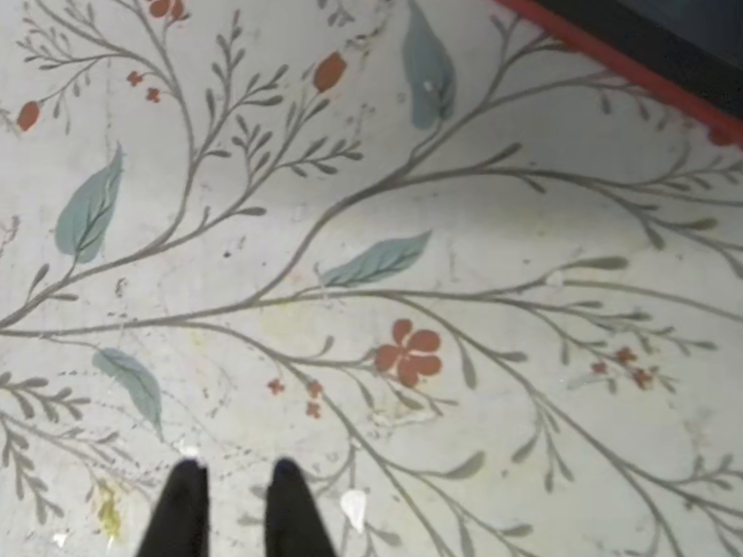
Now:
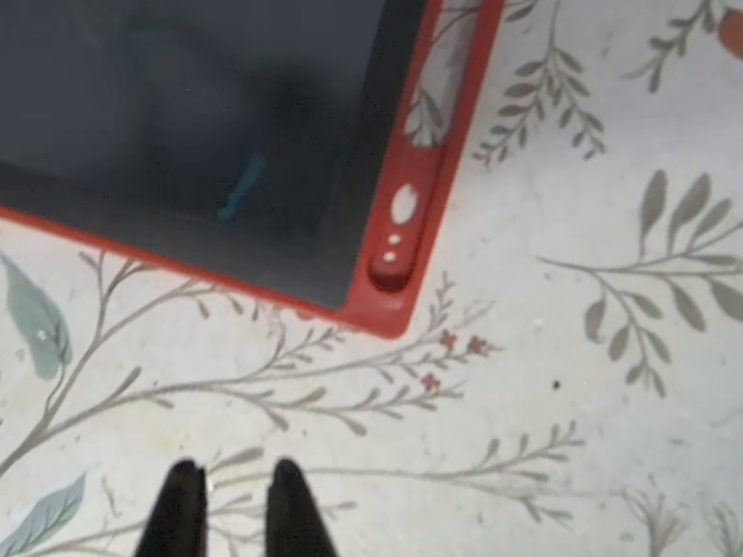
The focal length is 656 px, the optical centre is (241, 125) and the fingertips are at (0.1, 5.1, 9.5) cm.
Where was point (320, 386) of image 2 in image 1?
[712, 216]
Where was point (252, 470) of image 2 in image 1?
[610, 279]
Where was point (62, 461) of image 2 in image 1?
[413, 211]
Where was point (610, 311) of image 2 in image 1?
out of view
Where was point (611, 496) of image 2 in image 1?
out of view
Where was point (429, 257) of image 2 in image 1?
out of view
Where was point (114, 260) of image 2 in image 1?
[526, 31]
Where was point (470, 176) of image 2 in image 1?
out of view
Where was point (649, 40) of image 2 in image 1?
out of view
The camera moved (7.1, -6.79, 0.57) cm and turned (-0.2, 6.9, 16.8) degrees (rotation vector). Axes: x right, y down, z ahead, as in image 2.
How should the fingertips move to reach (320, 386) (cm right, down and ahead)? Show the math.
Match in image 1: (712, 216)
Lens distortion: small
Corrected for the turn = (712, 216) rotated by (0.2, -6.9, -16.8) degrees = (607, 88)
Disparity in y = 88 - 386 = -298 px
Pixels from centre = 88 - 125 = -37 px
Depth = (focal length * move down - pixels from centre * move ahead) / disparity = (656 * (-6.79) - (-37) * 0.57) / (-298) = (-4454.24 - (-21.09)) / (-298) = -4433.15 / (-298) = 14.9 cm
Right of the camera: about 1.8 cm
Down from the camera: about 5.5 cm
From the fingertips = (right, down, depth) - fingertips = (1.8, 5.5, 14.9) - (0.1, 5.1, 9.5) = (1.7, 0.4, 5.4) cm
Between the fingers? no
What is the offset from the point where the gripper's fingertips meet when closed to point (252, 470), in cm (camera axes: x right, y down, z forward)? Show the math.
Match in image 1: (610, 279)
Lens distortion: small
Corrected for the turn = (610, 279) rotated by (0.2, -6.9, -16.8) degrees = (539, 172)
Disparity in y = 172 - 470 = -298 px
Pixels from centre = 172 - 125 = 47 px
Depth = (focal length * move down - pixels from centre * move ahead) / disparity = (656 * (-6.79) - 47 * 0.57) / (-298) = (-4454.24 - 26.79) / (-298) = -4481.03 / (-298) = 15.0 cm
Right of the camera: about 0.3 cm
Down from the camera: about 7.4 cm
From the fingertips = (right, down, depth) - fingertips = (0.3, 7.4, 15.0) - (0.1, 5.1, 9.5) = (0.2, 2.3, 5.5) cm
Between the fingers? no
